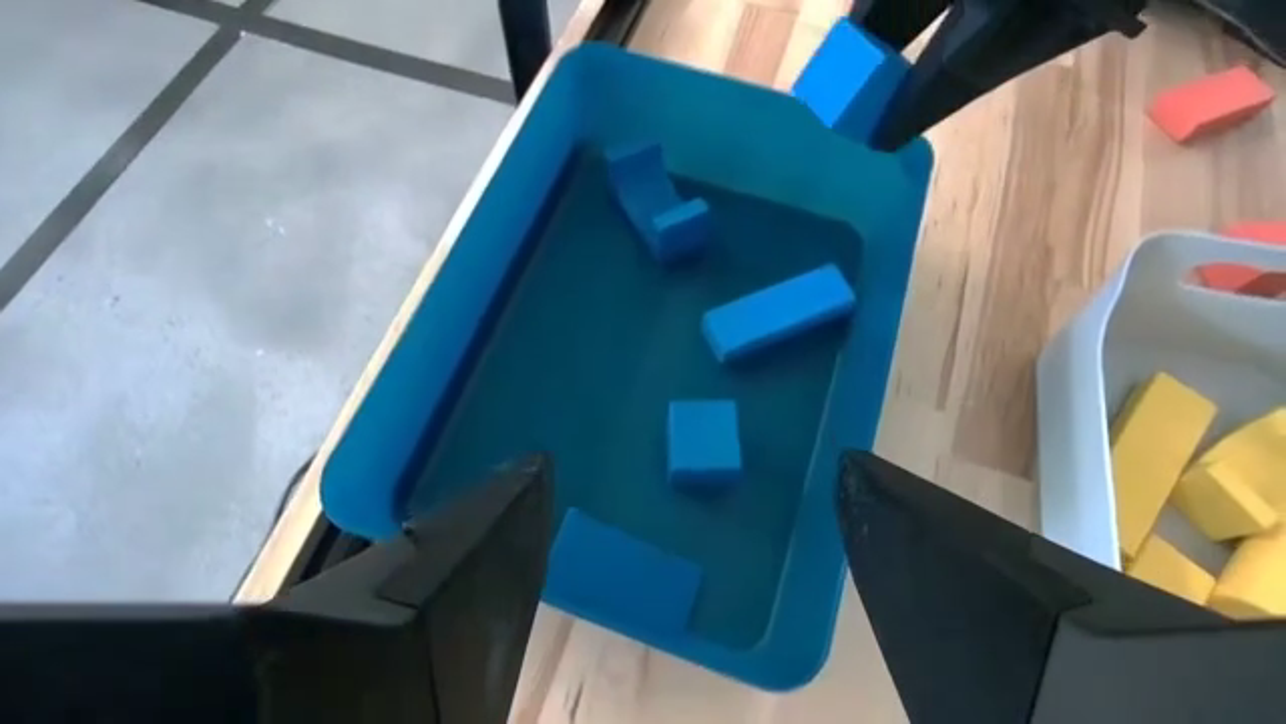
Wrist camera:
(1) If the image were flipped left-to-right, on which side of the blue block located at column 810, row 300 would the yellow block located at column 1162, row 421 be, right or left?
1) right 2) left
Solution: 2
(2) Suppose the yellow block located at column 1162, row 421 gets bumped rightward in the photo. Does that move it toward the centre?
1) no 2) yes
Solution: 1
